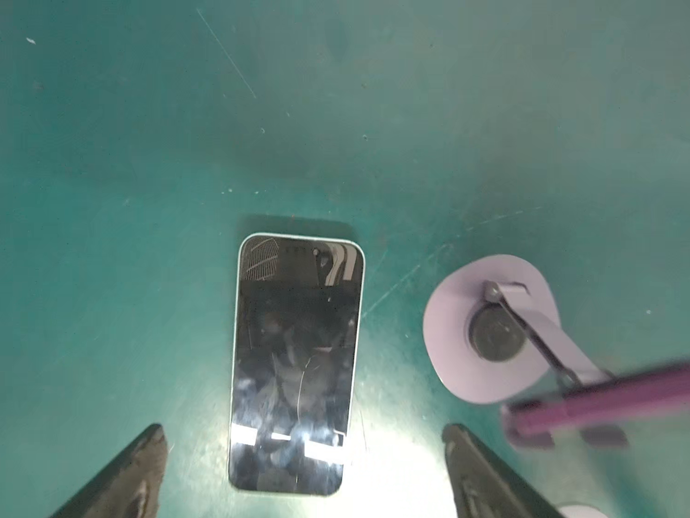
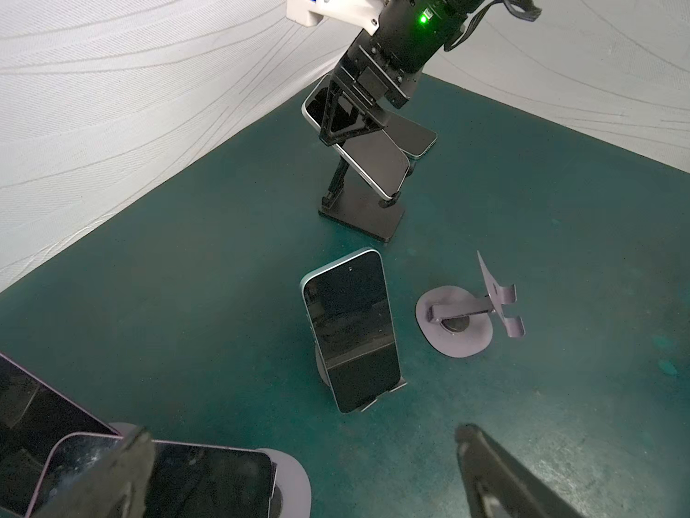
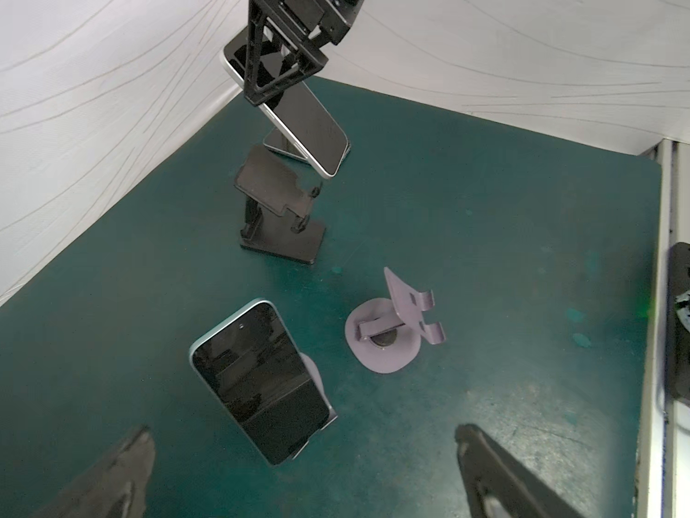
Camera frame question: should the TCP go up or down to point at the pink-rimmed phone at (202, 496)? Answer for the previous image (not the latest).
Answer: Down
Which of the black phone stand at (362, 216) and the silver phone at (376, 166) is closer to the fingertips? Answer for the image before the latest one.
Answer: The silver phone
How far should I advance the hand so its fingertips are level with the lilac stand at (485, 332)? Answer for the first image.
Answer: 8.6 centimeters
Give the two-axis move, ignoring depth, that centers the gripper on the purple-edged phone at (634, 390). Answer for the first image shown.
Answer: Right: 9.2 centimeters, then up: 2.1 centimeters
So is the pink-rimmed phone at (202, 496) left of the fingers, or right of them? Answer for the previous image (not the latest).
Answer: Left
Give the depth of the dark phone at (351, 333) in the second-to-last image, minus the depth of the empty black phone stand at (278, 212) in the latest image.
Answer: -9.8 centimeters
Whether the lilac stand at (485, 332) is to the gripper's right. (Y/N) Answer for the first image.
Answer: Y
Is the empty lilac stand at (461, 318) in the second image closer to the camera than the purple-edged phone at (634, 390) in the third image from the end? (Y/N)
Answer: N
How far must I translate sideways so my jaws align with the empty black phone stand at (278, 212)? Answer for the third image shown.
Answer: Left: 2.5 centimeters
